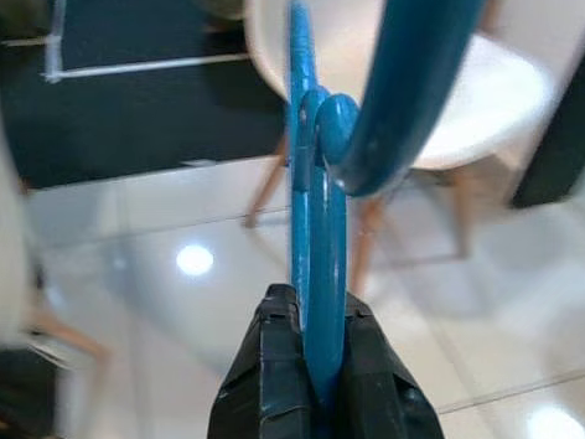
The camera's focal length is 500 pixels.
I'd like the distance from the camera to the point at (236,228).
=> 1124 millimeters
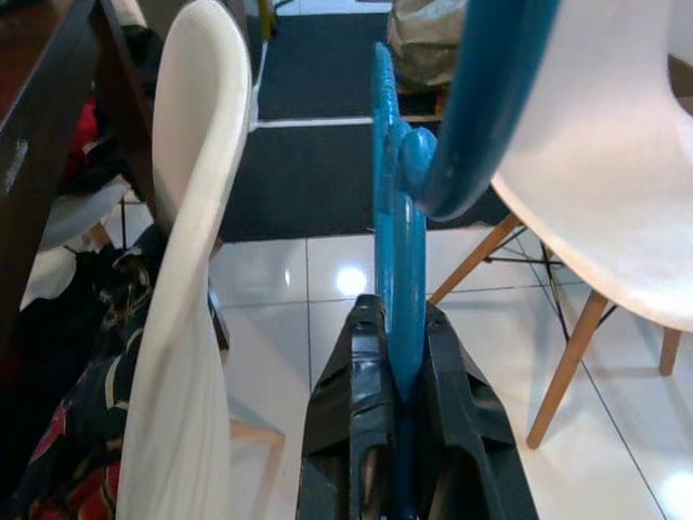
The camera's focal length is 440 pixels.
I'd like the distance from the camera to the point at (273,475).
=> 782 millimeters
